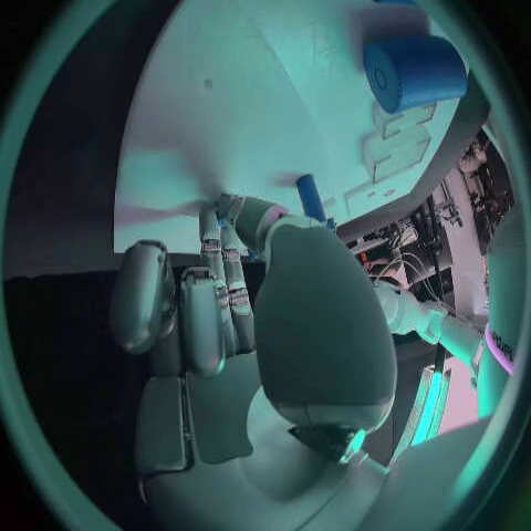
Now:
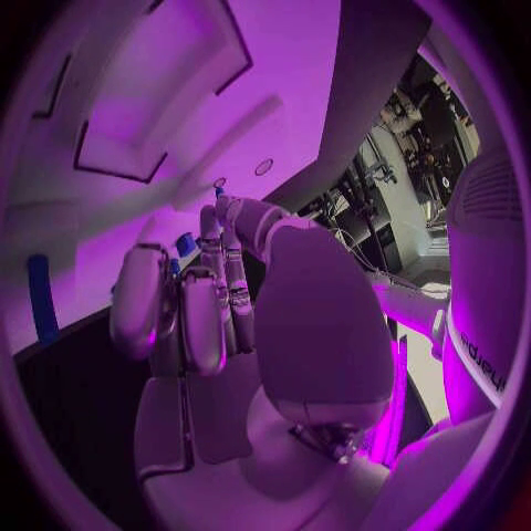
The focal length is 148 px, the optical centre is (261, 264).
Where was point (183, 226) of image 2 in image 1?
[334, 211]
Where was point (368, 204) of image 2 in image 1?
[436, 240]
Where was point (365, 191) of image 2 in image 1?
[434, 227]
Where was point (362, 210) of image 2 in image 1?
[430, 244]
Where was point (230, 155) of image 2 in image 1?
[383, 181]
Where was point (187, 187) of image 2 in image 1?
[358, 188]
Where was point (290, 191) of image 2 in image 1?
[383, 212]
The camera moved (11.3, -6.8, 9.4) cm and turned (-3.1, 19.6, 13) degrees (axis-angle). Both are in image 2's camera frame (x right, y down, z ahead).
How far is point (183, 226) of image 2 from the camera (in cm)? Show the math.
Same point in image 1: (334, 211)
Lens distortion: too large to triangulate
Depth ≈ 15.7 cm
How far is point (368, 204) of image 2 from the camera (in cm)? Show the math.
Same point in image 1: (436, 240)
Lens distortion: too large to triangulate
Depth ≈ 48.5 cm
